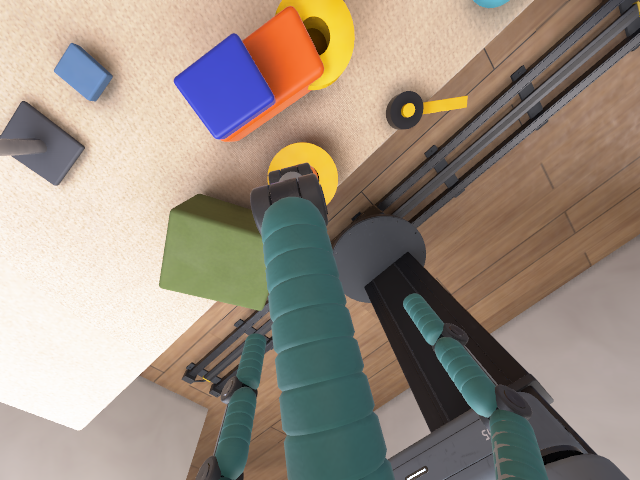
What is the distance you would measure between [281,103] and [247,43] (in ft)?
0.236

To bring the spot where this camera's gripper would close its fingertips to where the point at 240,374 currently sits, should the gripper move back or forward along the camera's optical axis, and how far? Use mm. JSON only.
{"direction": "back", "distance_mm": 20}

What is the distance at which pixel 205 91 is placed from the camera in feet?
0.902

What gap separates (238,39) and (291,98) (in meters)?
0.091

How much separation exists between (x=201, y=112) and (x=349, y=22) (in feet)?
0.704

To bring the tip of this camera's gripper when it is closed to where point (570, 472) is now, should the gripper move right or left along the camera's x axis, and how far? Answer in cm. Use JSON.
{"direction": "right", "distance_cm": 22.1}

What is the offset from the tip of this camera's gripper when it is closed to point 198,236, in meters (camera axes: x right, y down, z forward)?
(-0.181, -0.035, 0.182)

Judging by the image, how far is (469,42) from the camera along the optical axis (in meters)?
0.387

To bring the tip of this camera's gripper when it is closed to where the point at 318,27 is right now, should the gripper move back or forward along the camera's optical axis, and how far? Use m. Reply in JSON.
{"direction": "forward", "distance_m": 0.147}

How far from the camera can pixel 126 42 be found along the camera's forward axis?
348 mm

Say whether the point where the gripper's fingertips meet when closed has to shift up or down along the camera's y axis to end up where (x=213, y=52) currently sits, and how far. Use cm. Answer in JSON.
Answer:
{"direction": "up", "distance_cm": 23.3}

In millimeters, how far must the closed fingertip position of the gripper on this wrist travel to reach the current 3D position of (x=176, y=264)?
296

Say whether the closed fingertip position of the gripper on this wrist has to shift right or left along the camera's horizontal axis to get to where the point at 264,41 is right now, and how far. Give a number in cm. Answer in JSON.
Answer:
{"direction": "left", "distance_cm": 6.9}

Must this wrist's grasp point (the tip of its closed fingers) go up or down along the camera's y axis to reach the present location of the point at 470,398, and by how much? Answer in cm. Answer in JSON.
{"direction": "down", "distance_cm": 4.6}

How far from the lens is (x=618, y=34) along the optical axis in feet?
3.408

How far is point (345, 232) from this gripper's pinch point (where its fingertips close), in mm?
849

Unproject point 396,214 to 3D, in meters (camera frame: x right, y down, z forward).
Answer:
(0.391, -0.130, 1.236)

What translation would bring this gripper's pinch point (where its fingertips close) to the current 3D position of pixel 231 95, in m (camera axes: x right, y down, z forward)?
(-0.105, -0.197, 0.105)

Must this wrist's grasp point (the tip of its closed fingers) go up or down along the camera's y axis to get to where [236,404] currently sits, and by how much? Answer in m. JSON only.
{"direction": "down", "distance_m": 0.062}

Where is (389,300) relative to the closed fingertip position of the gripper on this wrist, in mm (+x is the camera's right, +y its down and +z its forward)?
(269, 206, 773)
